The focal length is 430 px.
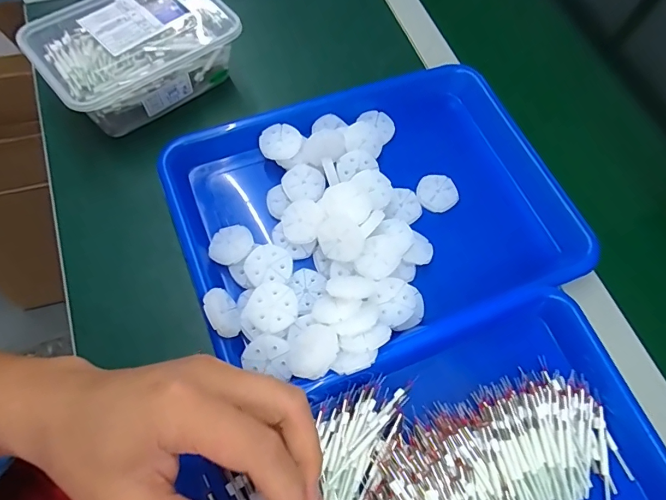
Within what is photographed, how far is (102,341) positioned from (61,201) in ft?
0.495

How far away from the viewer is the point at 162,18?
39.7 centimetres

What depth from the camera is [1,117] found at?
2.795 ft

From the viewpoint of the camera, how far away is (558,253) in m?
0.394

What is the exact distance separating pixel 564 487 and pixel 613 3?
131.1cm

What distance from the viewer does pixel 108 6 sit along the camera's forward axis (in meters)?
0.399

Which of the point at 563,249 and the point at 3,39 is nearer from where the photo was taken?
the point at 563,249

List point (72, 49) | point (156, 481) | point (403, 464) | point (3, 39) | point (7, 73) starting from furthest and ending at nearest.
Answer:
1. point (3, 39)
2. point (7, 73)
3. point (72, 49)
4. point (403, 464)
5. point (156, 481)

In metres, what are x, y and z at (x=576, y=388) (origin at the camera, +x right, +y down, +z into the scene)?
(0.188, 0.107, 0.331)

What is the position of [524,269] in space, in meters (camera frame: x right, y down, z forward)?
(0.183, 0.019, 0.408)

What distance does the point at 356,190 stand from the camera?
353 millimetres

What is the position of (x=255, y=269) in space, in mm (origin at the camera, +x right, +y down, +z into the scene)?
(-63, 16, 347)

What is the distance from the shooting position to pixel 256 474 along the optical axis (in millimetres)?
198

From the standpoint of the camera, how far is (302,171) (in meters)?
0.388

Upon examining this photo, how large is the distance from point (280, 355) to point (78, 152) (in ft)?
0.917

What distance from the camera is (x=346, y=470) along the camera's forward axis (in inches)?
11.47

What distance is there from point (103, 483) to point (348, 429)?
0.157 meters

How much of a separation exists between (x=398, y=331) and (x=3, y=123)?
93.9cm

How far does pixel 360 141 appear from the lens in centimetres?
40.0

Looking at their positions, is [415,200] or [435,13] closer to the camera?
[415,200]

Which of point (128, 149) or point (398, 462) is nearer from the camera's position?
point (398, 462)

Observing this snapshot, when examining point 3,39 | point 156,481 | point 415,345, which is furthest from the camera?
point 3,39

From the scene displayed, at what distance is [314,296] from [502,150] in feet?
0.847
